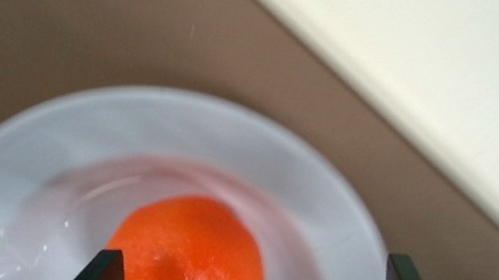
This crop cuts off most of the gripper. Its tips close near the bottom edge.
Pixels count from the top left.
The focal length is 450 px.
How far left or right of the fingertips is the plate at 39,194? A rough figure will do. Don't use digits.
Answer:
ten centimetres left
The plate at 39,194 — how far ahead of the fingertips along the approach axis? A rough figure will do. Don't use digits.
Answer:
four centimetres
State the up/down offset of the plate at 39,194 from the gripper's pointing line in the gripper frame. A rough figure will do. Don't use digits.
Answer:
two centimetres up
